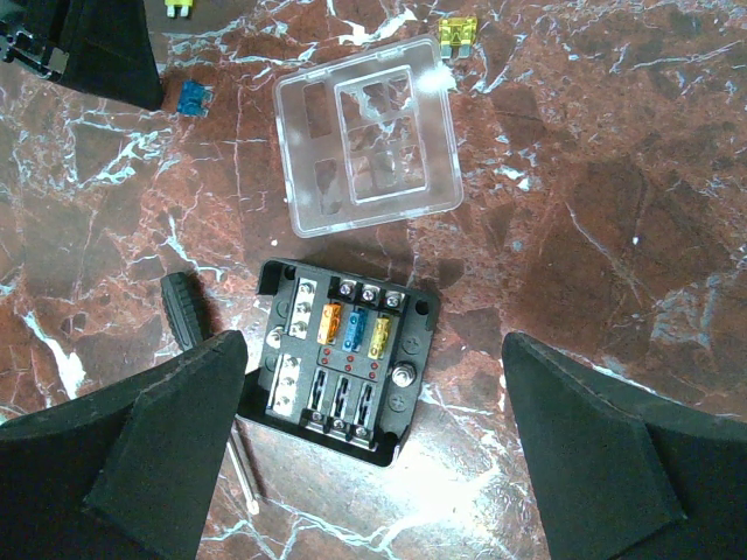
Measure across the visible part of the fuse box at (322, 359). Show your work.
Physical size ≈ 8.6 cm
Opposite edges: (263, 345), (421, 382)
Apparent size = √((421 - 263)² + (382 - 345)²) = 162 px
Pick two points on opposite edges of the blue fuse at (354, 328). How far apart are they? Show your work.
Physical size ≈ 2.0 cm
Opposite edges: (350, 350), (359, 309)
Apparent size = √((359 - 350)² + (350 - 309)²) = 42 px
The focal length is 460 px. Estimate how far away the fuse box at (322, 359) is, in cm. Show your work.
Depth = focal length × physical size / apparent size = 460 × 8.6 / 162 = 24.4 cm
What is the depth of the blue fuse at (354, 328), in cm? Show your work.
Depth = focal length × physical size / apparent size = 460 × 2.0 / 42 = 21.9 cm
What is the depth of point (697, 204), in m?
0.205
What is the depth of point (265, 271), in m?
0.228
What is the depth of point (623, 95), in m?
0.212
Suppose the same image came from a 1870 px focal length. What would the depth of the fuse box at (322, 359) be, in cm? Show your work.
Depth = focal length × physical size / apparent size = 1870 × 8.6 / 162 = 99.3 cm
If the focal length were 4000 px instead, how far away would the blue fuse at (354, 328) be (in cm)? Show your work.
Depth = focal length × physical size / apparent size = 4000 × 2.0 / 42 = 190.5 cm
